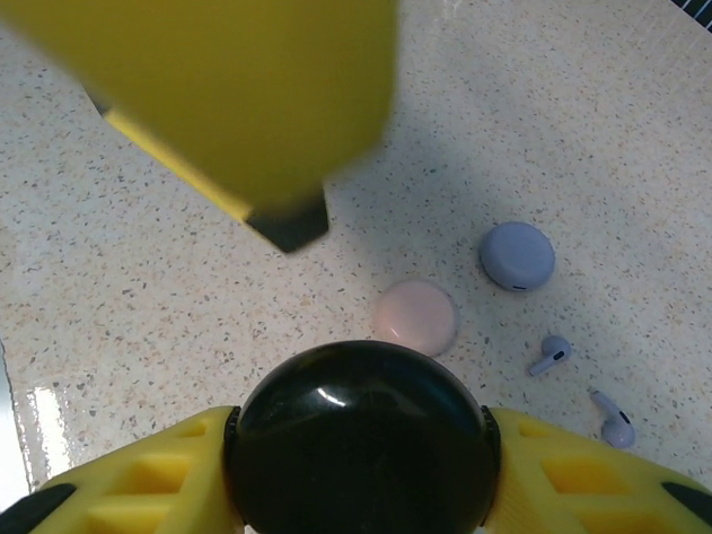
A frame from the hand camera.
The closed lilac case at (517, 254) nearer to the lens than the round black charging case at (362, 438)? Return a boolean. False
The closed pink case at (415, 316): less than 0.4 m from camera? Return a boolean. True
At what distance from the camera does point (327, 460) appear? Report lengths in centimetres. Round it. 7
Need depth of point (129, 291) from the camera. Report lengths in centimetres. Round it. 26
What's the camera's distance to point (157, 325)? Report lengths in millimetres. 256
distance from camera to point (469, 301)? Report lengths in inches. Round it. 11
